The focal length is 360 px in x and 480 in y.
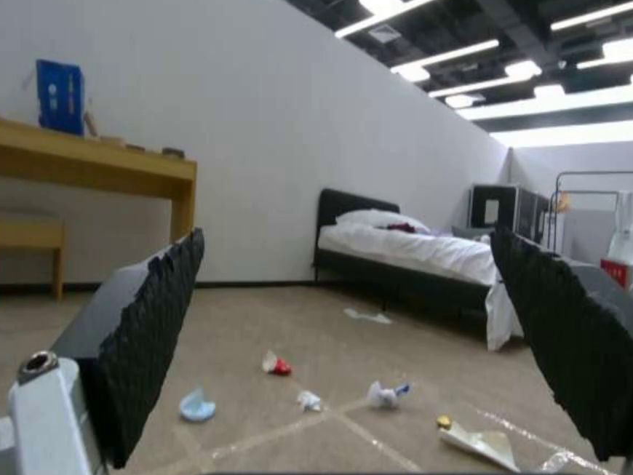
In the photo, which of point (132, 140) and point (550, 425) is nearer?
point (550, 425)

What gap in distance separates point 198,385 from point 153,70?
6.768ft

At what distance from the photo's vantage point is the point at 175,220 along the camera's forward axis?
273.9 centimetres

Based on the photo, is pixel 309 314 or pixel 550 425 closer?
pixel 550 425

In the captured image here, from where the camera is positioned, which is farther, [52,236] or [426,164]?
[426,164]

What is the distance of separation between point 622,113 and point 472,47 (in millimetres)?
3039

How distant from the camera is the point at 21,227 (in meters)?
2.096

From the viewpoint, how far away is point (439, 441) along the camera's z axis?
1244 mm

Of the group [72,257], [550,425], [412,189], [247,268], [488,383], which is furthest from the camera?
[412,189]

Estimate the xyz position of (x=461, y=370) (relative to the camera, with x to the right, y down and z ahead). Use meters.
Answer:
(0.816, 0.560, 1.949)

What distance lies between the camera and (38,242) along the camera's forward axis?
84.79 inches

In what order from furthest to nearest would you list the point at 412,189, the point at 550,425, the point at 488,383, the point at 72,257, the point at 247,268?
the point at 412,189 > the point at 247,268 > the point at 72,257 > the point at 488,383 > the point at 550,425

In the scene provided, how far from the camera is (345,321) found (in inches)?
103.98

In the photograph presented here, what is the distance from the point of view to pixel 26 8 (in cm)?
221.8

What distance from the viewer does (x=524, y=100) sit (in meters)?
7.993

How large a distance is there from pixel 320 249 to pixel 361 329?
1.426 meters

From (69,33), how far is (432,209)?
14.934ft

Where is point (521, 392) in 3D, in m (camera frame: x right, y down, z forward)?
(1.048, 0.594, 1.766)

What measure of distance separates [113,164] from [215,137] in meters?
0.961

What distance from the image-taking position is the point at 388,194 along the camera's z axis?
4.632m

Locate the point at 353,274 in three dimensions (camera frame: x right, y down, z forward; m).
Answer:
(0.373, 0.272, 3.454)

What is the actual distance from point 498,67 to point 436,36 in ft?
5.297

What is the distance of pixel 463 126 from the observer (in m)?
5.678
